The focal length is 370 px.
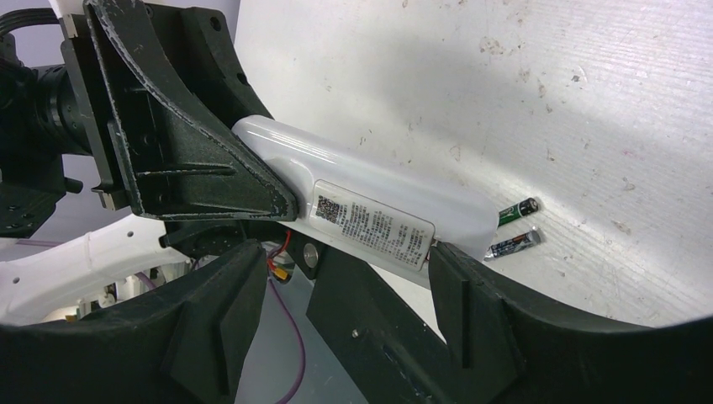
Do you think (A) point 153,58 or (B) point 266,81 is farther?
(B) point 266,81

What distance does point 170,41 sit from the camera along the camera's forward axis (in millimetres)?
188

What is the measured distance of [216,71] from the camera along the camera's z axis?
0.637ft

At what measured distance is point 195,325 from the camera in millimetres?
83

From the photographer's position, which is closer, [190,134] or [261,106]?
[190,134]

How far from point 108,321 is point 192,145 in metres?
0.12

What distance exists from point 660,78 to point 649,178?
2.08 inches

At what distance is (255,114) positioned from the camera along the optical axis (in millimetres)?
195

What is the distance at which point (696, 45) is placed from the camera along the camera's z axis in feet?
0.59

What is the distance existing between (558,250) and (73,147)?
304mm

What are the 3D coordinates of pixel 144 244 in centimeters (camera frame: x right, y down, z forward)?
(-22.3, 4.6, 38.5)

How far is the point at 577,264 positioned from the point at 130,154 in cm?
25.9

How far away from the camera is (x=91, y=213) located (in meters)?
0.62

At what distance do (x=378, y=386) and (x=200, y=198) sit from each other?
29.1 cm

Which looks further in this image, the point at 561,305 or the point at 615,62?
the point at 615,62

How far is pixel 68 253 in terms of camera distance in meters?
0.38

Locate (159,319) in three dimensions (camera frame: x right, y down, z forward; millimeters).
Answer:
(-37, 22, 69)

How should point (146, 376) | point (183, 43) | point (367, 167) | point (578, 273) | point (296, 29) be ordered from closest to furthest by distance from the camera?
point (146, 376) < point (367, 167) < point (183, 43) < point (578, 273) < point (296, 29)

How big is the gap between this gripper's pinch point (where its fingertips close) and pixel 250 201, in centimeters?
5.5

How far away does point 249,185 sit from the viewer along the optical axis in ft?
0.56

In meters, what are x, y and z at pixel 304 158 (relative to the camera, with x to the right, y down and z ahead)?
(-0.022, -0.019, 0.163)

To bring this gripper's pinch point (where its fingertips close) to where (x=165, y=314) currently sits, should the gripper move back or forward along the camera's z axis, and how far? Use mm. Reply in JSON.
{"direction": "back", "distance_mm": 77}

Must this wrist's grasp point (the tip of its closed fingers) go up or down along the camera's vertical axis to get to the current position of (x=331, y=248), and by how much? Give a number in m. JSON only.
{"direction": "down", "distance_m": 0.037}

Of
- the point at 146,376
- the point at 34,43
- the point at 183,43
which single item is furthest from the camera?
the point at 34,43

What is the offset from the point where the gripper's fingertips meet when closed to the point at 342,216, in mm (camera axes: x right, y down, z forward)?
(-2, -12, 12)

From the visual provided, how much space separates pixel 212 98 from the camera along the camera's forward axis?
0.20 m

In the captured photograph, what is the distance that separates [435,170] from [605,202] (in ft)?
0.41
